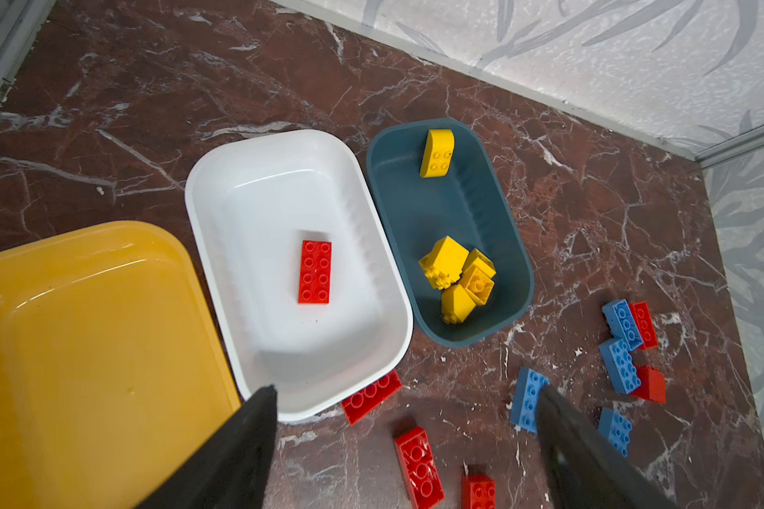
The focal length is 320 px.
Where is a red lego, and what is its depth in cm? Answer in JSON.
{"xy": [314, 290], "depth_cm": 33.8}
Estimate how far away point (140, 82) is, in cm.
35.4
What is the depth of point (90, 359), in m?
0.28
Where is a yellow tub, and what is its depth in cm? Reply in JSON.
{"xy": [93, 383], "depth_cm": 27.4}
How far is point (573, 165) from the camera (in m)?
0.56
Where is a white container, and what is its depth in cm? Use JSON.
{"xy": [276, 192], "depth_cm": 36.9}
